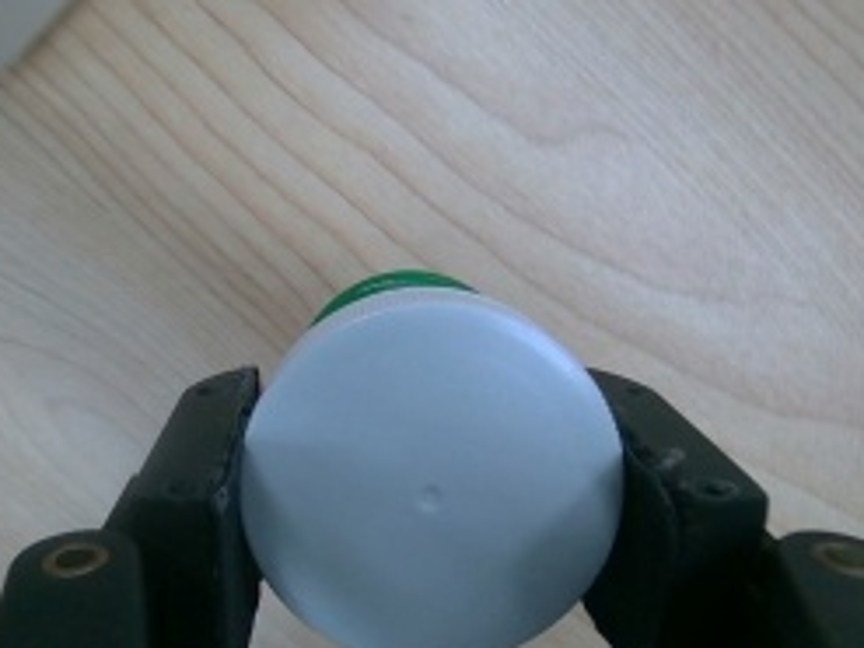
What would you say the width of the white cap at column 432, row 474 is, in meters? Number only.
0.042

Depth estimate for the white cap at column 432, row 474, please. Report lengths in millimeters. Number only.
83

